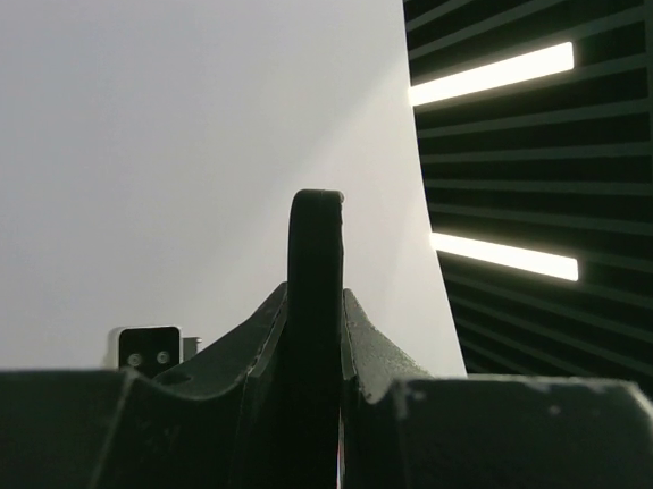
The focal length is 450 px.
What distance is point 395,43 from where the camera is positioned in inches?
32.76

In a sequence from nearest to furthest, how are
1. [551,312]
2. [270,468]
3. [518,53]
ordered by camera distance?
[270,468], [518,53], [551,312]

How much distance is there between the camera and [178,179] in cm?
68.5

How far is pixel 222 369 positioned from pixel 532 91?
2211mm

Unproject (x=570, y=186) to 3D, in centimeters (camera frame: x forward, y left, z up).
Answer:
(190.5, -105.6, 25.1)

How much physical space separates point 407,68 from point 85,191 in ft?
1.976

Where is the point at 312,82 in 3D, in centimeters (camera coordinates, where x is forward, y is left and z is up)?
(76.8, 2.3, 28.0)

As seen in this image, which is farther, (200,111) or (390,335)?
(390,335)

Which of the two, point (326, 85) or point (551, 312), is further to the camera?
point (551, 312)

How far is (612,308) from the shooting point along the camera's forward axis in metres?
1.915

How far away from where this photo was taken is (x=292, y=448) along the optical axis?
0.097 meters

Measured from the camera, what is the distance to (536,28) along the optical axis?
1853 millimetres

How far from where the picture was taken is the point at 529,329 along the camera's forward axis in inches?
92.14

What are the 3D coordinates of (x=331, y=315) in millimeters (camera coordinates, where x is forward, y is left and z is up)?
(102, -1, -16)

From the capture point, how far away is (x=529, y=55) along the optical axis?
74.32 inches

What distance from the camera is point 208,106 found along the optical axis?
693 millimetres

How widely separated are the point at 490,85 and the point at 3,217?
2.095 meters

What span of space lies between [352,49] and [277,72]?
0.505 feet

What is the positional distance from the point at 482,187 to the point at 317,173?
6.017 feet

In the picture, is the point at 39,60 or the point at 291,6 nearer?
the point at 39,60

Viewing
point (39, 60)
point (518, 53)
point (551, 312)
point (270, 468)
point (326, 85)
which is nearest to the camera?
point (270, 468)

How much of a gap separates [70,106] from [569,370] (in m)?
2.301

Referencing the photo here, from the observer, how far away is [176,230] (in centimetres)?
69.1
